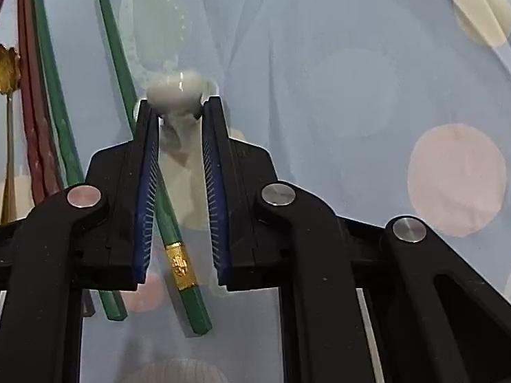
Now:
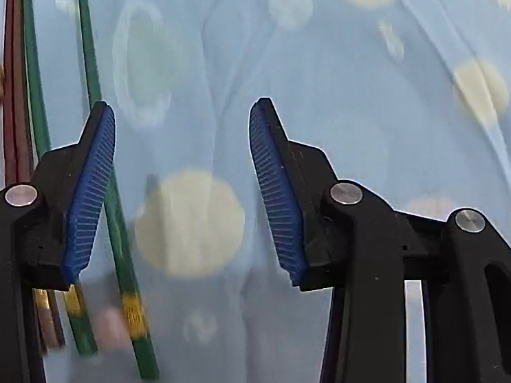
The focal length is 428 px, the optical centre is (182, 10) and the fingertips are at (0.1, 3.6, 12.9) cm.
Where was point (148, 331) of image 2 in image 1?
[195, 281]
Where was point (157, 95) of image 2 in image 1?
[165, 57]
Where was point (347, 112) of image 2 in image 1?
[351, 47]
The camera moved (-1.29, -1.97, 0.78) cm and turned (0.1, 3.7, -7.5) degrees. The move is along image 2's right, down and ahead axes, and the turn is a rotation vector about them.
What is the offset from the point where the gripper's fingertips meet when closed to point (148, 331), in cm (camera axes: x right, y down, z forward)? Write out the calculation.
Same point in image 1: (195, 281)
Lens distortion: too large to triangulate
Depth ≈ 13.5 cm
Right of the camera ≈ -1.3 cm
Down from the camera ≈ 12.8 cm
Offset = (right, down, depth) − fingertips = (-1.3, 12.8, 13.5) − (0.1, 3.6, 12.9) = (-1.4, 9.2, 0.6) cm
Is that point where the fingertips would close? no
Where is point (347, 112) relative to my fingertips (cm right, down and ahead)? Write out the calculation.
Same point in image 1: (351, 47)
Lens distortion: too large to triangulate
Depth ≈ 18.1 cm
Right of the camera ≈ 7.5 cm
Down from the camera ≈ 4.7 cm
Offset = (right, down, depth) − fingertips = (7.5, 4.7, 18.1) − (0.1, 3.6, 12.9) = (7.4, 1.1, 5.2) cm
Is that point where the fingertips would close? no
